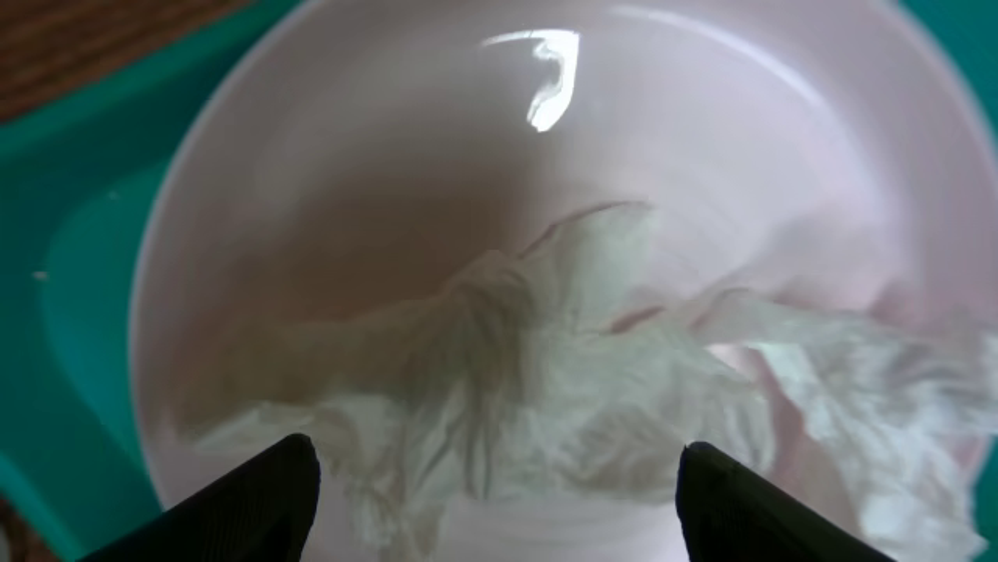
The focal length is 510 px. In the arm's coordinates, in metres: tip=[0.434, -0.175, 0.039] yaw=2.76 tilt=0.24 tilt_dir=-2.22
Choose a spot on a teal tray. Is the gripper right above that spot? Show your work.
Teal tray: at (88, 149)
Where the gripper would land: (489, 398)
Error right in the image: about -0.082 m
Error up in the image: about 0.057 m
Image right, in the arm's axes = (cos(yaw), sin(yaw)) = (cos(2.76), sin(2.76)) = (-0.928, 0.372)
Image up, in the arm's axes = (-sin(yaw), cos(yaw)) = (-0.372, -0.928)
Move = error right * image right + error up * image up = -0.082 * (-0.928, 0.372) + 0.057 * (-0.372, -0.928) = (0.055, -0.083) m
Goal = tip + move = (0.434, -0.175) + (0.055, -0.083) = (0.489, -0.258) m
Distance to move = sqrt(0.055^2 + (-0.083)^2) = 0.100 m
Lined up (within 0.02 m)? 0.100 >= 0.02, so no
